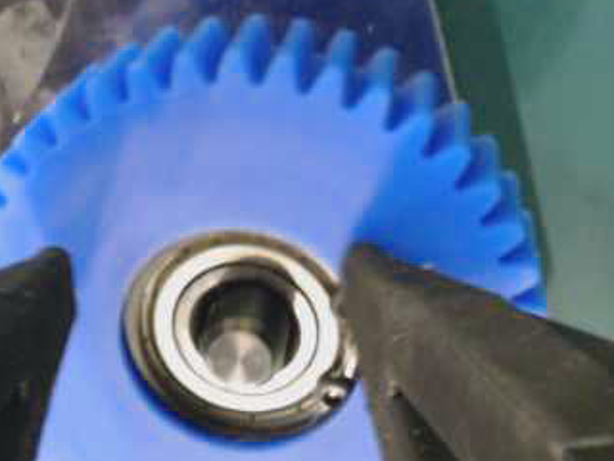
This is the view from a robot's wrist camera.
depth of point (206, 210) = 168 mm.
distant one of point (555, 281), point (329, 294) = Point (555, 281).
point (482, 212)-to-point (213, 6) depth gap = 48 mm.
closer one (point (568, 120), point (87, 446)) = Point (87, 446).
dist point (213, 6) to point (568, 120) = 72 mm.
